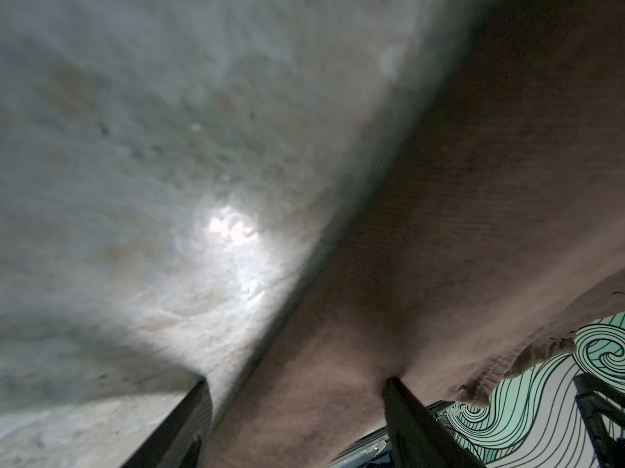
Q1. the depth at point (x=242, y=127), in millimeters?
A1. about 45 millimeters

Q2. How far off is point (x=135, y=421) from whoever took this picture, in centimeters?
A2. about 9 centimeters

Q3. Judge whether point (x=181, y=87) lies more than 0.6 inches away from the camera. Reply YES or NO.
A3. YES

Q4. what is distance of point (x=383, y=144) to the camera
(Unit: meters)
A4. about 0.06 meters

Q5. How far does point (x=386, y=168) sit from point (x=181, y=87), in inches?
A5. about 2 inches

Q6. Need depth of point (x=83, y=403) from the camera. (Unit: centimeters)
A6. about 7 centimeters

